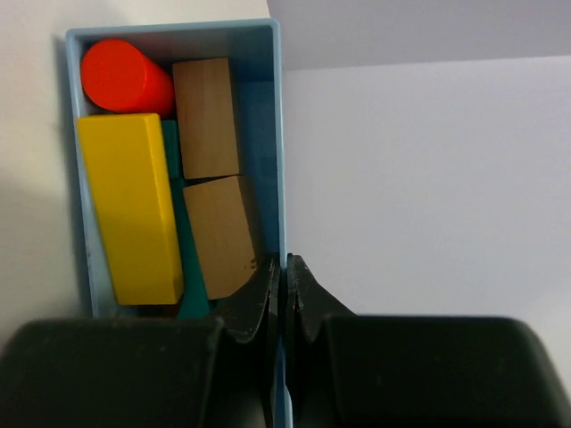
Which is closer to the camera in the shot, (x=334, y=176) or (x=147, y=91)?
(x=147, y=91)

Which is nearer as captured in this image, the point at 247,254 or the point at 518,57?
the point at 247,254

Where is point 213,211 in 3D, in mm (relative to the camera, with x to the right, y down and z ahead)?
(-27, 0, 140)

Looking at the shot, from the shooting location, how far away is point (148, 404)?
29mm

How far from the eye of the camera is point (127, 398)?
0.03 metres

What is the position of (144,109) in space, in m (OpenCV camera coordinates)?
(-0.050, -0.038, 0.127)

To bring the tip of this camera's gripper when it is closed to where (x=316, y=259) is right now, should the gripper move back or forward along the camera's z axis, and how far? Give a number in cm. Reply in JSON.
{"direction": "forward", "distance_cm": 49.6}

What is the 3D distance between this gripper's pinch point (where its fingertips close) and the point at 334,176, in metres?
0.54

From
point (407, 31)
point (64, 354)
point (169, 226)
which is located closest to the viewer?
point (64, 354)

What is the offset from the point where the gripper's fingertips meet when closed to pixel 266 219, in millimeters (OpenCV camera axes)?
(-7, -17, 13)

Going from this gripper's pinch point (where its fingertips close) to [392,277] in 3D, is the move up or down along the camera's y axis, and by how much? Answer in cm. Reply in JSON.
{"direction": "down", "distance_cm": 9.5}

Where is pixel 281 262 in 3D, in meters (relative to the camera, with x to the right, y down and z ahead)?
(0.000, 0.018, 0.128)

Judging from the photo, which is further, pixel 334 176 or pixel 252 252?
pixel 334 176

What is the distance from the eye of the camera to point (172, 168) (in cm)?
13.7

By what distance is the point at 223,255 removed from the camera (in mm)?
141

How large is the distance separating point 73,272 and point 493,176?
70.0 centimetres

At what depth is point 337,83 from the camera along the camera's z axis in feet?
2.37

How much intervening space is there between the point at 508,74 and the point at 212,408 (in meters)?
0.84

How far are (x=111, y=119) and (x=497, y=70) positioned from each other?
785mm

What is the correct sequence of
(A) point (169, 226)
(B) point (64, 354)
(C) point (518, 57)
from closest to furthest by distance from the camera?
(B) point (64, 354) → (A) point (169, 226) → (C) point (518, 57)

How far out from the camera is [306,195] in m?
0.67

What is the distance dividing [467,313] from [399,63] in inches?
19.23

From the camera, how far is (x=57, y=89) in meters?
0.12

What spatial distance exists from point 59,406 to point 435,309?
0.66 meters

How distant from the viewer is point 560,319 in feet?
1.89

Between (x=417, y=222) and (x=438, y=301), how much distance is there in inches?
5.62

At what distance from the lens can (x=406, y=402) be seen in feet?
0.10
